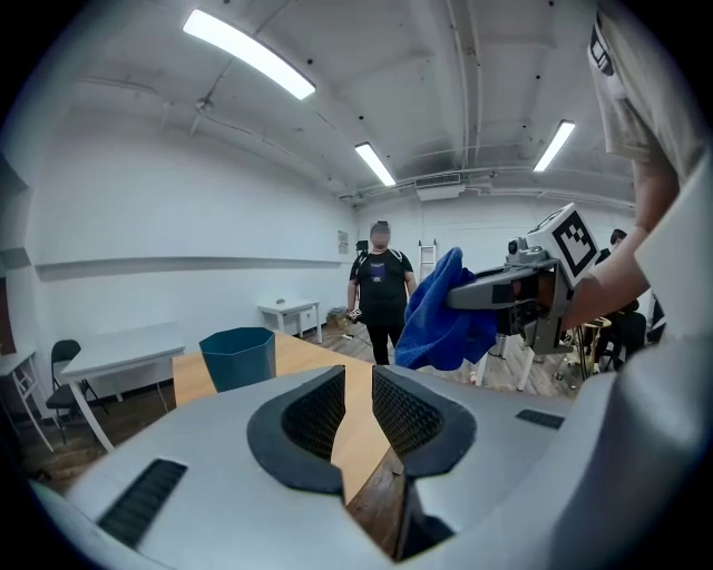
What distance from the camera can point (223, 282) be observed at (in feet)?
6.47

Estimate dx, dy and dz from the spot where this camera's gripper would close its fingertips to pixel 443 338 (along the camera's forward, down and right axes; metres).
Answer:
(0.045, 0.001, 0.079)

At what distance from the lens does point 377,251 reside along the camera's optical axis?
68.10 inches

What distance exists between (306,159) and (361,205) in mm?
2342

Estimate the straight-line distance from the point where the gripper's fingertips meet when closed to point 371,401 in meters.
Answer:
0.61

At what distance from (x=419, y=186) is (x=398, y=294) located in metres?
2.80

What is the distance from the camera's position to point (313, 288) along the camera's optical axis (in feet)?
11.46

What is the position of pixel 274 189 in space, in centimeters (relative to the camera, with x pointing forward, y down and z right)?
(247.5, -162.5, -141.0)

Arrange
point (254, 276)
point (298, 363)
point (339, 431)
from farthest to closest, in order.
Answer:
point (254, 276)
point (298, 363)
point (339, 431)

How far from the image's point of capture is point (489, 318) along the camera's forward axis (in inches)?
6.05

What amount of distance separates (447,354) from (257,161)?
3317 mm

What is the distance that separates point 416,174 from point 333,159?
1.94m

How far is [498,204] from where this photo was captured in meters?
2.98

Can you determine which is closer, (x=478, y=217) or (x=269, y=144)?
(x=269, y=144)

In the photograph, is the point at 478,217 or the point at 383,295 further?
the point at 478,217

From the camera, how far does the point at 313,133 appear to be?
2069 mm

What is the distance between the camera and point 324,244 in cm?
364.7

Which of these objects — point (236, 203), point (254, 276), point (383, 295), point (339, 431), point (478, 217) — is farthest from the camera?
point (478, 217)

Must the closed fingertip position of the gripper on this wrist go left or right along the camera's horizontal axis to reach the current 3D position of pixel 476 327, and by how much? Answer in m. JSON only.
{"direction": "right", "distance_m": 0.121}

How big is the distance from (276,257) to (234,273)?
29.13 inches

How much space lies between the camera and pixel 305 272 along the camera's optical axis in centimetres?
328.7

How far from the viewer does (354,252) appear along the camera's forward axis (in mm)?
4711

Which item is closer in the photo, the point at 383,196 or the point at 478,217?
the point at 478,217

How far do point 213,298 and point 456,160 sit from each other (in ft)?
16.23

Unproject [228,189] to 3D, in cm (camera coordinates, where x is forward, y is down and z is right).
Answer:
(182.8, -133.3, -179.2)

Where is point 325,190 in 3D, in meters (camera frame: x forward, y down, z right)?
(3.570, -2.185, -0.736)

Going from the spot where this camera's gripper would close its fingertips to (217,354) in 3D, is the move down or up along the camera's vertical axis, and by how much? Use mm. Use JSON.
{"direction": "down", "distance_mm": 123}
